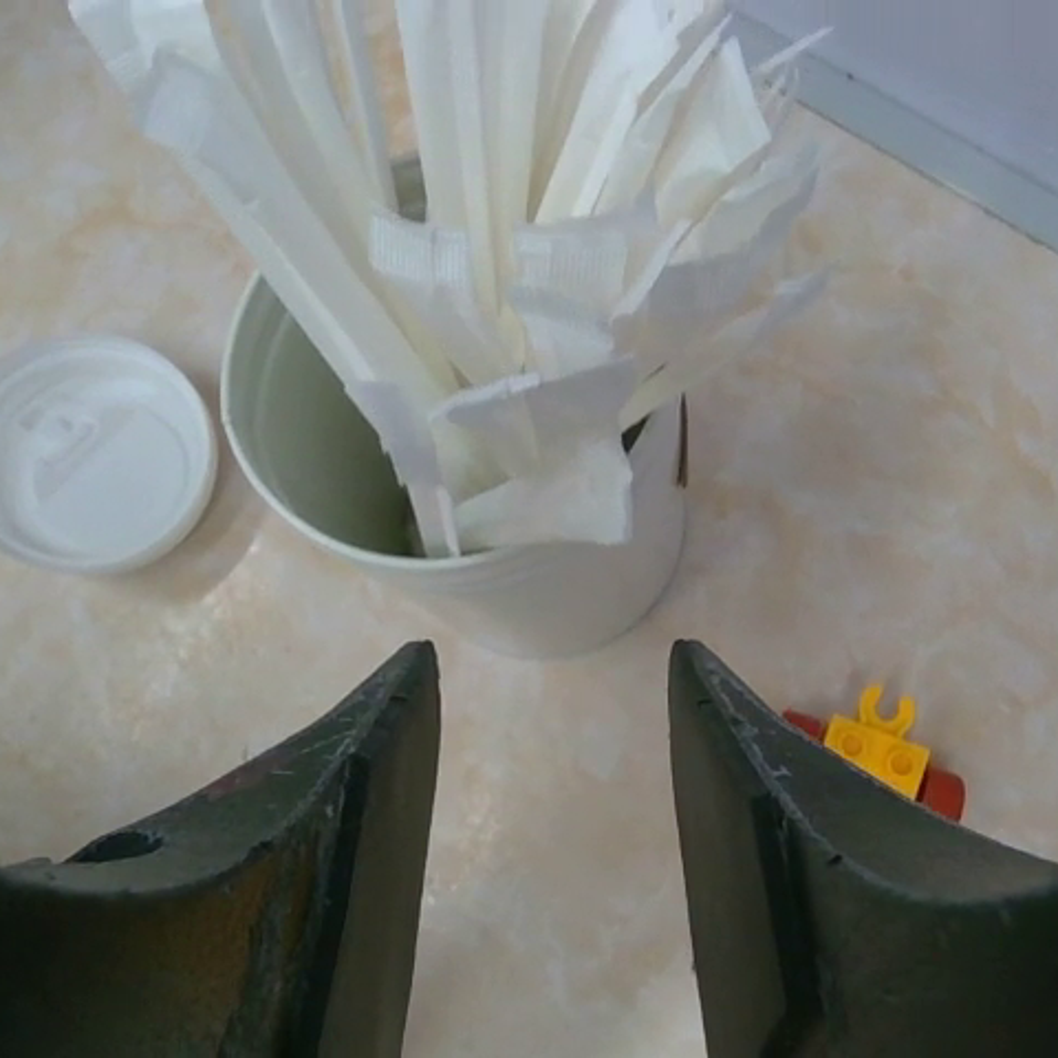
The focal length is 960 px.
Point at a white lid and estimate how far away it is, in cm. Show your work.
Position in the image: (82, 435)
Edges: (81, 338), (81, 571)
Size in the image = 571 − 338 = 233 px
Actual size ≈ 9.2 cm
Distance = focal length × actual size ÷ size in the image = 960 × 9.2 ÷ 233 = 37.9 cm
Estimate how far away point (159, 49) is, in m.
0.143
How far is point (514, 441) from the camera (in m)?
0.132
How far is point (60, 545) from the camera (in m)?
0.353
